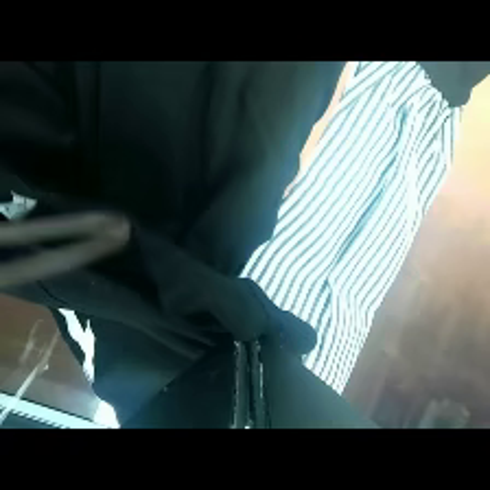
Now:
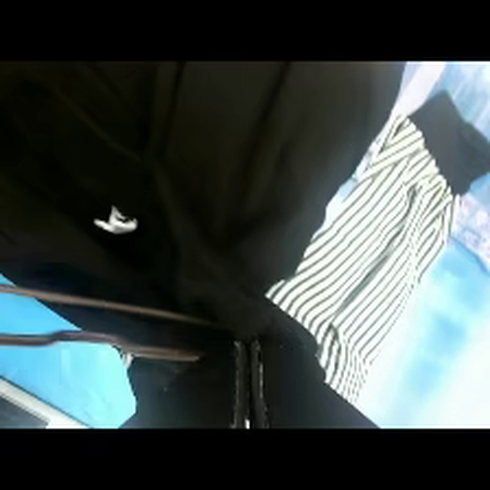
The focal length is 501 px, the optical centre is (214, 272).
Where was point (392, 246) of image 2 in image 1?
[386, 179]
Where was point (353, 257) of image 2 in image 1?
[340, 201]
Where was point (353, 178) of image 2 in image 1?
[327, 112]
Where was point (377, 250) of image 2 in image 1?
[368, 187]
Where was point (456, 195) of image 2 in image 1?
[454, 108]
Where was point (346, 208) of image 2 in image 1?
[323, 149]
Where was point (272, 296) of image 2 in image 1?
[255, 262]
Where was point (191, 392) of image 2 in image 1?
on the gripper
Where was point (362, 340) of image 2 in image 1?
[365, 290]
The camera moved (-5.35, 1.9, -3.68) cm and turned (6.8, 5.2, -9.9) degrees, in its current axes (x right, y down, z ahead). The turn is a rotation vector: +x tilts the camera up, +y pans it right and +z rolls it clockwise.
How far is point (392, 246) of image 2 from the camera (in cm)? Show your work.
In image 1: (386, 179)
Lens distortion: small
With the camera's turn undone = (386, 179) rotated by (-6.8, -5.2, 9.9) degrees = (343, 267)
Shift in x = 343 − 392 = -49 px
Pixels from centre = 343 − 214 = 129 px
Depth = (focal length × move right − pixels from centre × move ahead) / shift = (501 × (-5.35) − 129 × (-3.68)) / (-49) = (-2680.35 − (-474.72)) / (-49) = -2205.63 / (-49) = 45.0 cm
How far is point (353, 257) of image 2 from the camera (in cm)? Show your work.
In image 1: (340, 201)
Lens distortion: small
With the camera's turn undone = (340, 201) rotated by (-6.8, -5.2, 9.9) degrees = (297, 280)
Shift in x = 297 − 353 = -56 px
Pixels from centre = 297 − 214 = 83 px
Depth = (focal length × move right − pixels from centre × move ahead) / shift = (501 × (-5.35) − 83 × (-3.68)) / (-56) = (-2680.35 − (-305.44)) / (-56) = -2374.91 / (-56) = 42.4 cm
